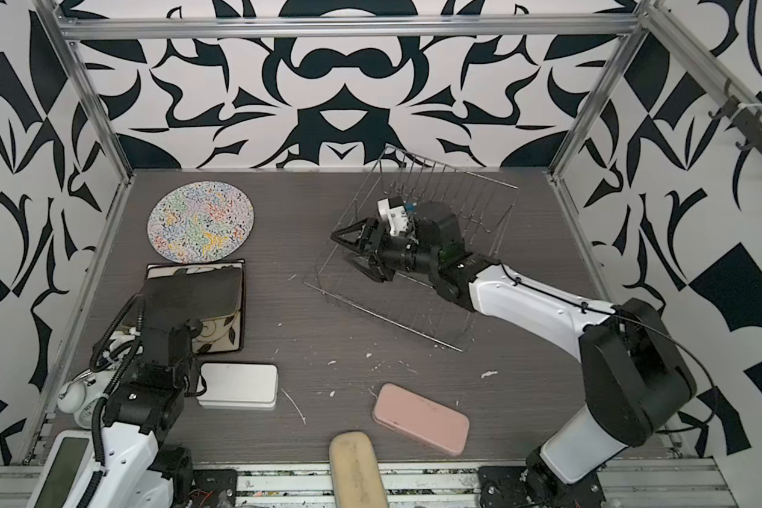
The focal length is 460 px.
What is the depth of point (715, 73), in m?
0.760
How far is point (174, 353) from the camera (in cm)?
63.1
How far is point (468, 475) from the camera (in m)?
0.776
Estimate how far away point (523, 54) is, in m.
1.038
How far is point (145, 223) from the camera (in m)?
1.117
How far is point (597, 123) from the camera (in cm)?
112.7
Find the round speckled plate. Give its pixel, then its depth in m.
(194, 222), 1.128 m
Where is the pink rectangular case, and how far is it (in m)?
(443, 427), 0.802 m
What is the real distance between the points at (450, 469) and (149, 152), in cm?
102.2
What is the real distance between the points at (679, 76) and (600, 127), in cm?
26.4
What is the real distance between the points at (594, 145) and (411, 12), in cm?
58.2
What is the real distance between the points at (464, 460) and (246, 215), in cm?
70.2
